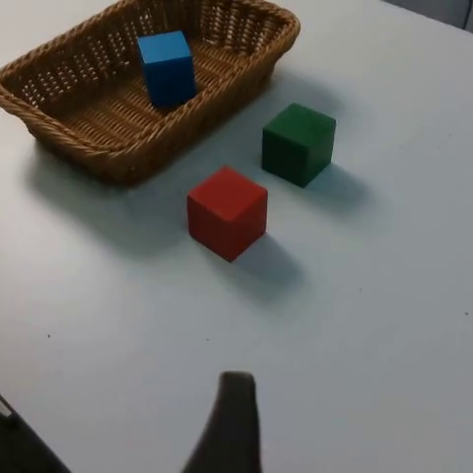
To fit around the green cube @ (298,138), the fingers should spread 0.072 metres.
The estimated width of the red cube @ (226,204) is 0.075 metres.
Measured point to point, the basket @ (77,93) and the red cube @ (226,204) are 0.276 metres apart.
